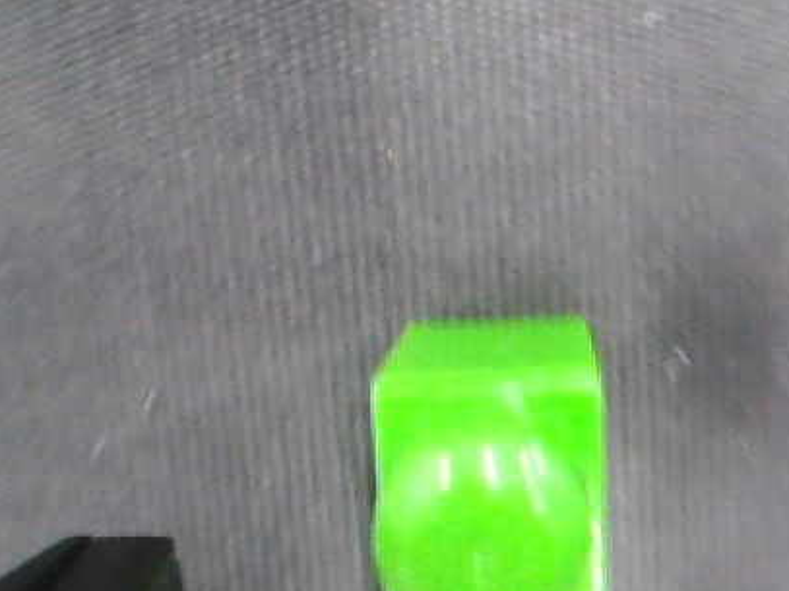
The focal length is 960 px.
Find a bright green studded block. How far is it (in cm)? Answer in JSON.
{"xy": [491, 580], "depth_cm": 11.9}
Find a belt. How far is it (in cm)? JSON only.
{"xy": [485, 134], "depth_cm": 14.3}
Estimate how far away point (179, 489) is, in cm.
16.2
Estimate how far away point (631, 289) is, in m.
0.15
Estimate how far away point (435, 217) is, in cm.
14.7
